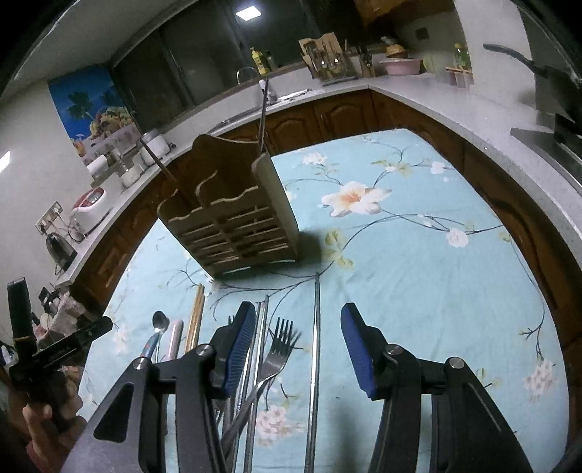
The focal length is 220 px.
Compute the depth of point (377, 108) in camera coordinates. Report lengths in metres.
1.022 metres
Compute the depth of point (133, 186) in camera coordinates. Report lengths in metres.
1.262 metres
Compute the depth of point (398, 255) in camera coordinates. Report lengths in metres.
0.241 metres
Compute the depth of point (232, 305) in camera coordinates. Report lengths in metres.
0.276 metres
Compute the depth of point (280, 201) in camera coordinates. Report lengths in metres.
0.266 metres
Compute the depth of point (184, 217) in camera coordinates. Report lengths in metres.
0.247 metres
